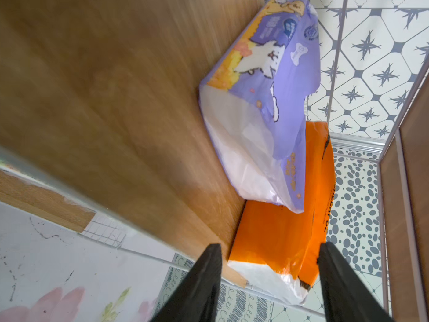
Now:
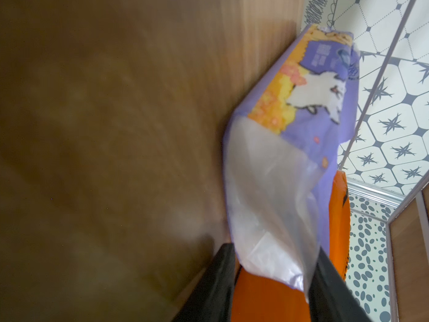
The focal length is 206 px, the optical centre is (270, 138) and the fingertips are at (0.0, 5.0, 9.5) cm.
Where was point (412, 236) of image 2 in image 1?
[393, 167]
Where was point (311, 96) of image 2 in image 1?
[252, 63]
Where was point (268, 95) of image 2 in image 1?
[222, 68]
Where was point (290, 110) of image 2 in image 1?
[235, 75]
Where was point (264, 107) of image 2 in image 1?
[218, 76]
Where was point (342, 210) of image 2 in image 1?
[323, 152]
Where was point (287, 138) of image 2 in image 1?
[232, 92]
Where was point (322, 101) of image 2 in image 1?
[259, 65]
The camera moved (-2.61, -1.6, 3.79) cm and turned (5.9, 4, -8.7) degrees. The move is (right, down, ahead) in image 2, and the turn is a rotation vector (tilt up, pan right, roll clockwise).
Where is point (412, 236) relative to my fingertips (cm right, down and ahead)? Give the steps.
In image 1: (393, 167)
Lens distortion: small
Corrected for the turn = (393, 167) rotated by (-5.9, -4, 8.7) degrees = (370, 205)
Parallax in x = 370 - 412 = -42 px
Pixels from centre = 370 - 270 = 100 px
Depth = (focal length * move right - pixels from centre * move ahead) / parallax = (206 * (-2.61) - 100 * 3.79) / (-42) = (-537.66 - 379) / (-42) = -916.66 / (-42) = 21.8 cm
Right of the camera ~ 15.1 cm
Down from the camera ~ 9.8 cm
Offset = (right, down, depth) - fingertips = (15.1, 9.8, 21.8) - (0.0, 5.0, 9.5) = (15.1, 4.8, 12.3) cm
Would closing now pinch that exact spot? no
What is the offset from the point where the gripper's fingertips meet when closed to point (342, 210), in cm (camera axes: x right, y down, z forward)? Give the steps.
In image 1: (323, 152)
Lens distortion: small
Corrected for the turn = (323, 152) rotated by (-5.9, -4, 8.7) degrees = (304, 180)
Parallax in x = 304 - 342 = -38 px
Pixels from centre = 304 - 270 = 34 px
Depth = (focal length * move right - pixels from centre * move ahead) / parallax = (206 * (-2.61) - 34 * 3.79) / (-38) = (-537.66 - 128.86) / (-38) = -666.52 / (-38) = 17.5 cm
Right of the camera ~ 6.1 cm
Down from the camera ~ 5.8 cm
Offset = (right, down, depth) - fingertips = (6.1, 5.8, 17.5) - (0.0, 5.0, 9.5) = (6.1, 0.8, 8.0) cm
Would closing now pinch that exact spot? no
